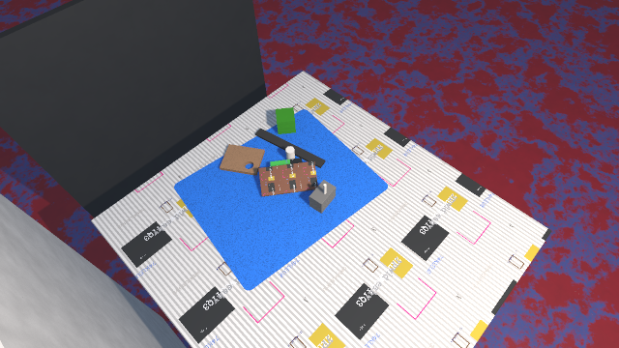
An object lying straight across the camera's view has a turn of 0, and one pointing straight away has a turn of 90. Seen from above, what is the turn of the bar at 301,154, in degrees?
32

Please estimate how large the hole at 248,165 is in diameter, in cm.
2.5

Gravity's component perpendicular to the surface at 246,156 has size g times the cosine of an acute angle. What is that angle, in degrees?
0

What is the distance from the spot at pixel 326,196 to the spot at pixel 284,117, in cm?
28.3

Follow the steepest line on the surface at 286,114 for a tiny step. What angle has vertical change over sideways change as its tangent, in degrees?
0

